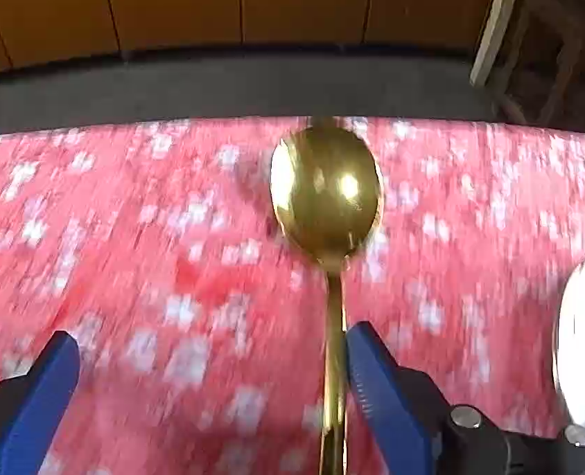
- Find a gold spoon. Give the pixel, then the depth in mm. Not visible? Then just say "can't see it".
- column 324, row 217, 133 mm
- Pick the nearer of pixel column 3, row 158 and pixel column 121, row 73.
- pixel column 3, row 158
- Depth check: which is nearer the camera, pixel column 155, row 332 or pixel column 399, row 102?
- pixel column 155, row 332
